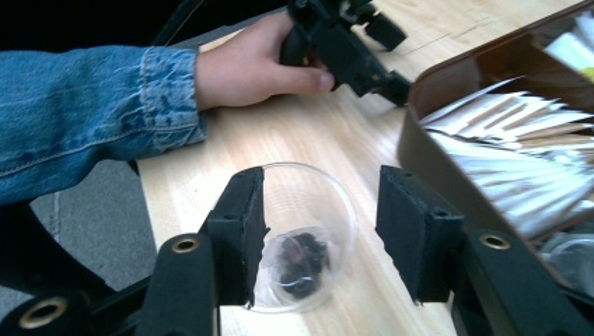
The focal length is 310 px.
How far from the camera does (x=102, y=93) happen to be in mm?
232

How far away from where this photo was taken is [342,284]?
207 mm

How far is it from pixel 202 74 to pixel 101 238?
1.108m

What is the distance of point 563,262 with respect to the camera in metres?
0.151

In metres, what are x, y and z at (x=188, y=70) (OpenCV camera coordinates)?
(-0.087, -0.079, 0.245)

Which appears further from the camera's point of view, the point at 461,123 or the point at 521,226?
the point at 461,123

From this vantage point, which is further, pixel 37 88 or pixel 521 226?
pixel 37 88

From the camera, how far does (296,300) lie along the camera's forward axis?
0.190 m

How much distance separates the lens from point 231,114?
0.303m

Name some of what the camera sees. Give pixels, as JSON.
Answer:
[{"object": "clear cup", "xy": [308, 237]}]

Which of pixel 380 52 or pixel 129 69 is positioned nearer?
pixel 129 69

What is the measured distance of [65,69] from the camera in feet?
0.742

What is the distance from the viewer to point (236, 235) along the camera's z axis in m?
0.070

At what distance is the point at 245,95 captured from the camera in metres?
0.262

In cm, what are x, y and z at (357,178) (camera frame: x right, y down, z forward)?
(5.0, 0.9, 24.8)

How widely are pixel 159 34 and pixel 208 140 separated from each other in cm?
10.3

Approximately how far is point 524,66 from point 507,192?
0.131m

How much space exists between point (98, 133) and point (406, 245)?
0.800ft
